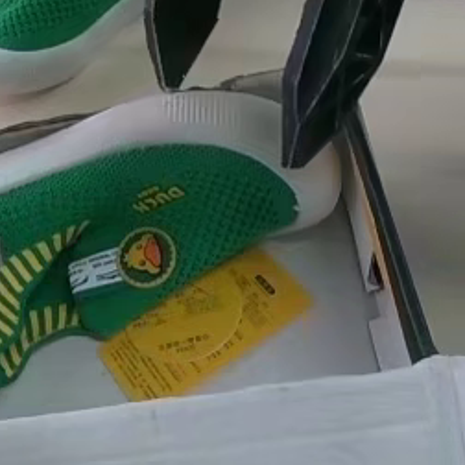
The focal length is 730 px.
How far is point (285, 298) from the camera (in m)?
0.268
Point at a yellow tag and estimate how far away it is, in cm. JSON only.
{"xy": [203, 327], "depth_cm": 26.6}
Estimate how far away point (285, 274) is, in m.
0.274
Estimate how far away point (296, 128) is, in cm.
21.0
